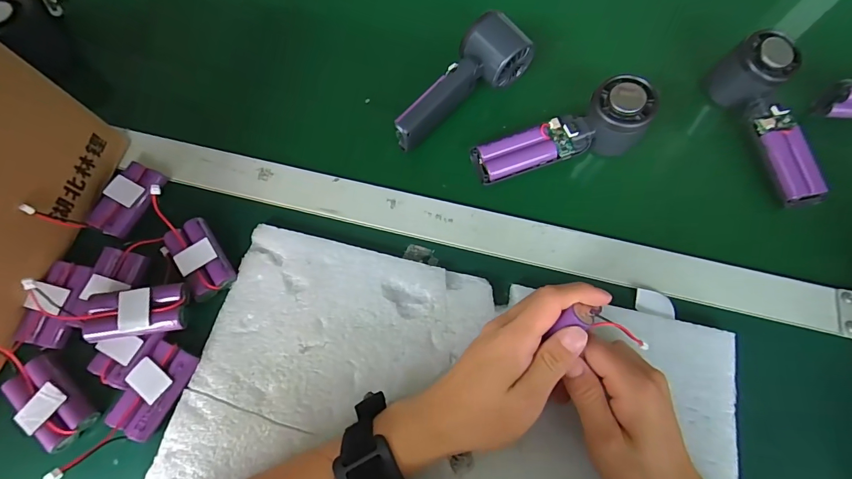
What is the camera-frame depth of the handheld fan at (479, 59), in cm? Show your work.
Edges: (511, 20), (404, 150)
Actual size across the view ~ 16.1 cm
Size in the image = sqrt((511 - 404)**2 + (150 - 20)**2) = 168 px
Focal length ~ 400 px
Depth = focal length * actual size / size in the image = 400 * 16.1 / 168 = 38.3 cm
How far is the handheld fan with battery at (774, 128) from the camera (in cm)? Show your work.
Edges: (724, 55), (824, 196)
Actual size across the view ~ 16.0 cm
Size in the image = sqrt((824 - 724)**2 + (196 - 55)**2) = 173 px
Depth = focal length * actual size / size in the image = 400 * 16.0 / 173 = 37.0 cm
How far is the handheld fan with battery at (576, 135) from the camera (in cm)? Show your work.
Edges: (482, 183), (658, 93)
Actual size across the view ~ 18.3 cm
Size in the image = sqrt((658 - 482)**2 + (183 - 93)**2) = 198 px
Depth = focal length * actual size / size in the image = 400 * 18.3 / 198 = 37.0 cm
